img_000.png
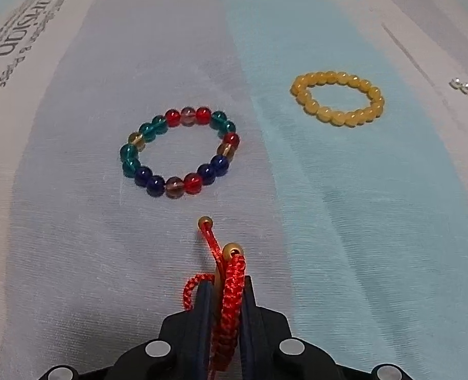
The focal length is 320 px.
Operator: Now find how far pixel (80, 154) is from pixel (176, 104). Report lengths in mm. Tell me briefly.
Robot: 68 mm or so.
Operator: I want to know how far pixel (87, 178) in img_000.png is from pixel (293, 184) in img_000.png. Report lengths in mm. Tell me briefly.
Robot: I get 112 mm.
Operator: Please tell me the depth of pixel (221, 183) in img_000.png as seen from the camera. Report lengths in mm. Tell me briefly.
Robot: Somewhere near 164 mm.
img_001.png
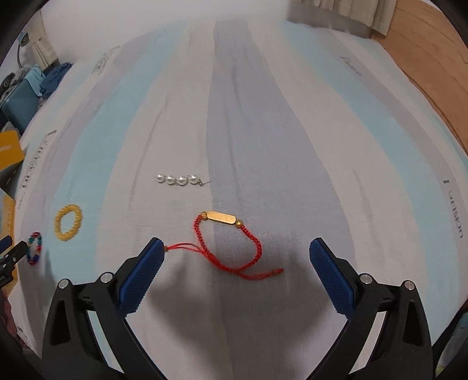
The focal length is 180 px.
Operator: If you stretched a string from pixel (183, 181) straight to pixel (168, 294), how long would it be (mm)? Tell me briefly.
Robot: Roughly 122 mm in a straight line.
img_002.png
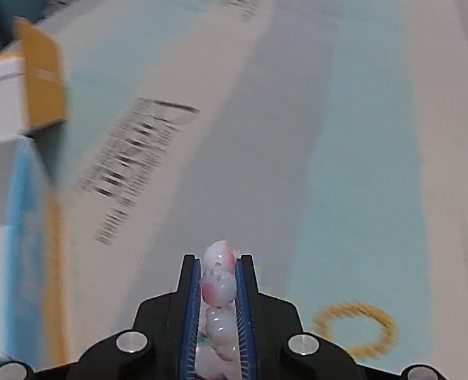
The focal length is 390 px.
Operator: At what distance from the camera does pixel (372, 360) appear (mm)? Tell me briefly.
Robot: 303 mm.
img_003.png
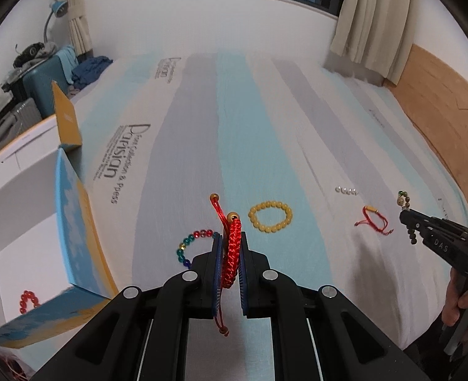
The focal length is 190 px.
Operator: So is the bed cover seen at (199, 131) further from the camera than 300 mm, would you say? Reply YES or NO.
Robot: YES
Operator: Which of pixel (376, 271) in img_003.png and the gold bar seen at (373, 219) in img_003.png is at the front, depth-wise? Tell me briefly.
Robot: It's pixel (376, 271) in img_003.png.
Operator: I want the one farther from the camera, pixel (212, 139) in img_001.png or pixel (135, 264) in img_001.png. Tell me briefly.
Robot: I'd go with pixel (212, 139) in img_001.png.
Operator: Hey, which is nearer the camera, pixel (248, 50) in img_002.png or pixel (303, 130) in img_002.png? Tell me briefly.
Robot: It's pixel (303, 130) in img_002.png.
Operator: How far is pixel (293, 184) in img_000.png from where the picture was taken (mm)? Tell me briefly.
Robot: Close to 170 mm.
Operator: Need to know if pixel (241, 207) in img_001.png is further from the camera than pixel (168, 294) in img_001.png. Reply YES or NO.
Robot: YES
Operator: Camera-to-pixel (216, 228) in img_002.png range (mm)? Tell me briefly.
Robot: I'd say 410 mm.
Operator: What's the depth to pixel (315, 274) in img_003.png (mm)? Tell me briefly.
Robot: It's roughly 246 mm from the lens.
